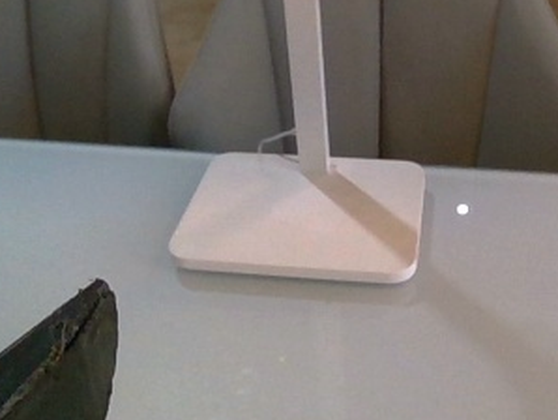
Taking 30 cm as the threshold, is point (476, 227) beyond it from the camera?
yes

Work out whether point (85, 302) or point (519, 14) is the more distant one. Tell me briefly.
Point (519, 14) is deeper.

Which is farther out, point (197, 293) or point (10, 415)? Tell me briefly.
Point (197, 293) lies farther out.

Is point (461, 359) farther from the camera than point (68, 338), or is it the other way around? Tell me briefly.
It would be point (461, 359).

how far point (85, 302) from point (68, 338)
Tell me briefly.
roughly 0.8 cm

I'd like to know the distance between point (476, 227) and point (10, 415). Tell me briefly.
roughly 67.1 cm

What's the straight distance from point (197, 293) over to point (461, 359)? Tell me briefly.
About 23.4 cm apart.

